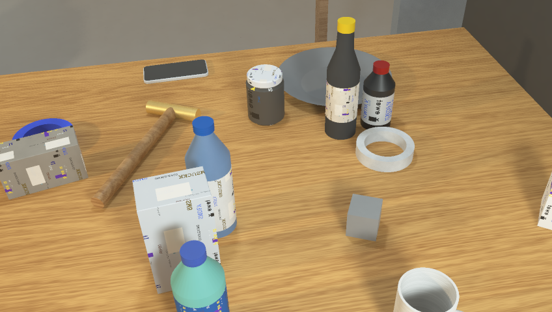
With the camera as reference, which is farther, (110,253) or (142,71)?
(142,71)

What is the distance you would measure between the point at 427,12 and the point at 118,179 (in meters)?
1.540

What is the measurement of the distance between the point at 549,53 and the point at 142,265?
0.853 metres

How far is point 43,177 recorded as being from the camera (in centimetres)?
96.0

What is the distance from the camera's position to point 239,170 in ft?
3.293

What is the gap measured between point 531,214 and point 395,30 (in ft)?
4.528

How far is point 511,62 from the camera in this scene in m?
1.222

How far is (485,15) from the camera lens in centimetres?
130.7

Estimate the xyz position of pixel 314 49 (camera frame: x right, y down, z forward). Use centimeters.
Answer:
(8.8, -24.7, 129.5)

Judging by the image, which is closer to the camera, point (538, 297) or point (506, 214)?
point (538, 297)

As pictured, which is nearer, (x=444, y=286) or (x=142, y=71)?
(x=444, y=286)

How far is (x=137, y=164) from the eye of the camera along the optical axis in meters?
1.011

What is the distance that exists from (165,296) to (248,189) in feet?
0.812

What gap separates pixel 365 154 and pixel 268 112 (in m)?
0.211

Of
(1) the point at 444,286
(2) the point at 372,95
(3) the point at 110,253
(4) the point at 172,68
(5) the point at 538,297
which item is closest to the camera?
(1) the point at 444,286

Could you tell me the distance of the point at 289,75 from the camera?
1231mm

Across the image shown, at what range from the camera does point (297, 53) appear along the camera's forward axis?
1.282m

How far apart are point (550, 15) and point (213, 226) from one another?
2.552 feet

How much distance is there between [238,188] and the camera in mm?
966

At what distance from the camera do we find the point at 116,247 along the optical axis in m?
0.868

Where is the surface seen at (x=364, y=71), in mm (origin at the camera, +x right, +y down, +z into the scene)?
(197, -190, 1247)

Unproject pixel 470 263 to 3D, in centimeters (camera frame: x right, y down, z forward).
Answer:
(28.8, 15.9, 82.5)

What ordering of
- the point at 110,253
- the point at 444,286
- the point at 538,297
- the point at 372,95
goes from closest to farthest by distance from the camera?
the point at 444,286 < the point at 538,297 < the point at 110,253 < the point at 372,95
